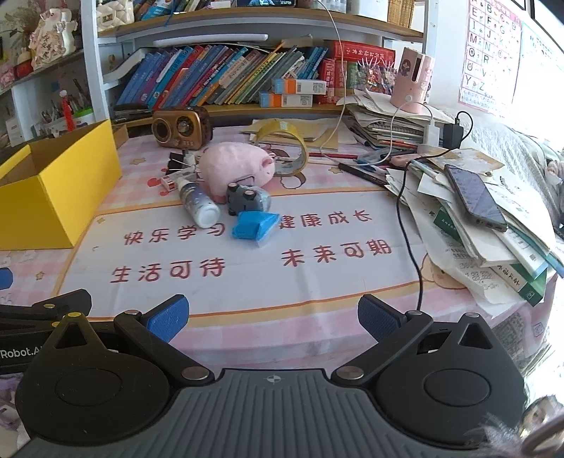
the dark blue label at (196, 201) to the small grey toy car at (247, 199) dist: 6.6 centimetres
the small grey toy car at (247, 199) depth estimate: 31.8 centimetres
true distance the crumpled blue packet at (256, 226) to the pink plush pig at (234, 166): 10.2 centimetres
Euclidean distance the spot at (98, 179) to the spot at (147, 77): 44.8 centimetres
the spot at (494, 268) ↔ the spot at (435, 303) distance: 13.2 centimetres
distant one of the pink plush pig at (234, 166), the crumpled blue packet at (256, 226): The pink plush pig
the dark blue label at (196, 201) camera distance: 32.2 centimetres
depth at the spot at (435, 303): 24.0 centimetres
